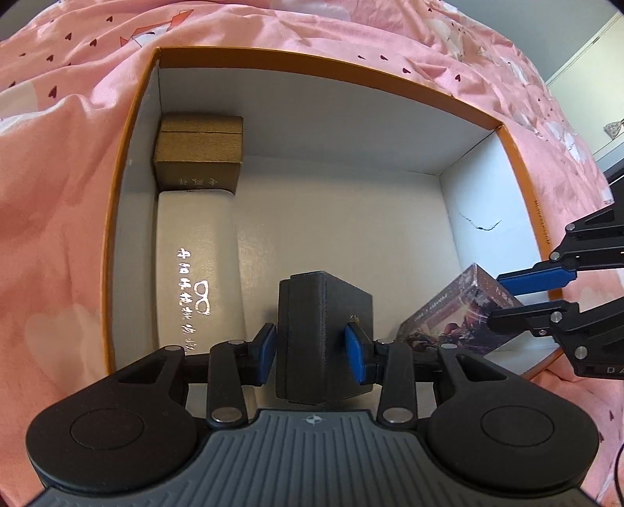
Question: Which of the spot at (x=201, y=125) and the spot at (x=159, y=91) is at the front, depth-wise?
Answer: the spot at (x=159, y=91)

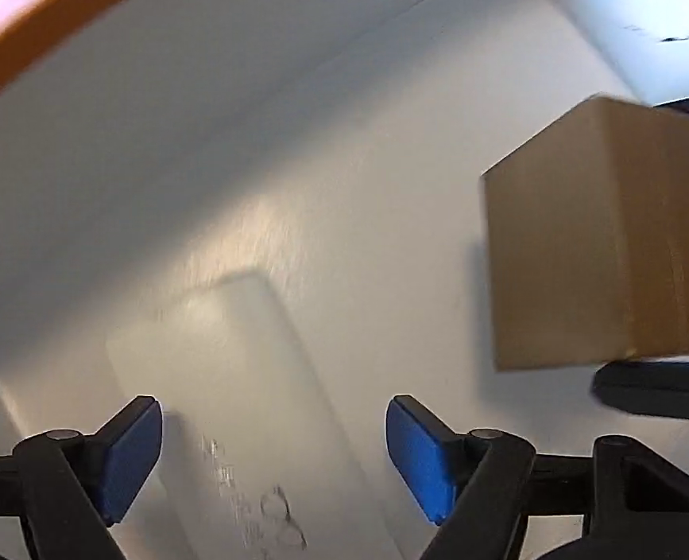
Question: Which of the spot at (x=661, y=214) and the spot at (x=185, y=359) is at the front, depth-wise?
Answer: the spot at (x=661, y=214)

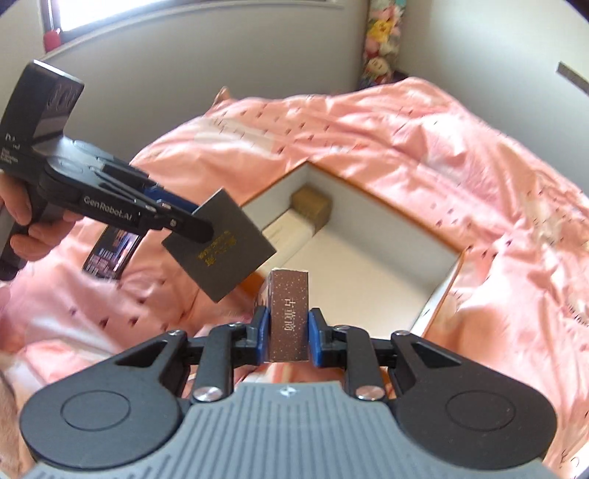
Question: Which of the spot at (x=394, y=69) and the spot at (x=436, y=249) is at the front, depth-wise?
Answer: the spot at (x=436, y=249)

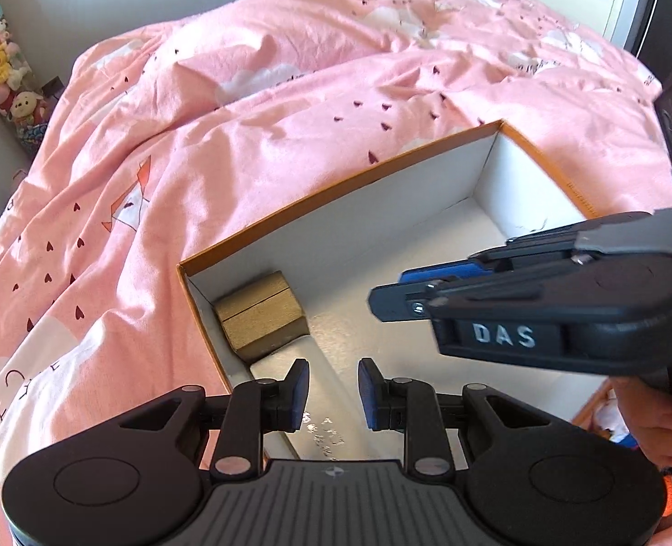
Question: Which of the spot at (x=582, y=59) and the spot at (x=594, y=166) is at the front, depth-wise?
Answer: the spot at (x=594, y=166)

